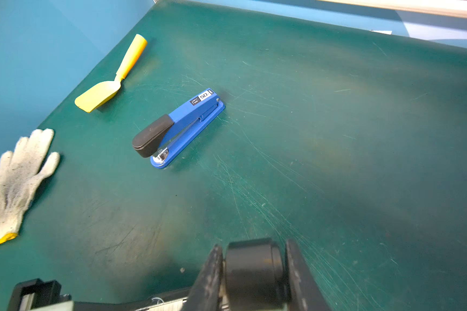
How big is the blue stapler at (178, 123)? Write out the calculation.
Real size: about 14.1 cm
Edges: (144, 157), (212, 90)
Apparent size = sqrt((212 - 144)^2 + (157 - 90)^2) = 95 px
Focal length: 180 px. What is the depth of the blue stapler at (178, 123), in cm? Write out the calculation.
Depth = focal length * real size / apparent size = 180 * 14.1 / 95 = 26.7 cm
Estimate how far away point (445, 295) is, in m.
0.173
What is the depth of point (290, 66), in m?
0.326
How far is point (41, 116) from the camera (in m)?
0.446
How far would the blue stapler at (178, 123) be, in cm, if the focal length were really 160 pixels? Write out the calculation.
Depth = focal length * real size / apparent size = 160 * 14.1 / 95 = 23.7 cm
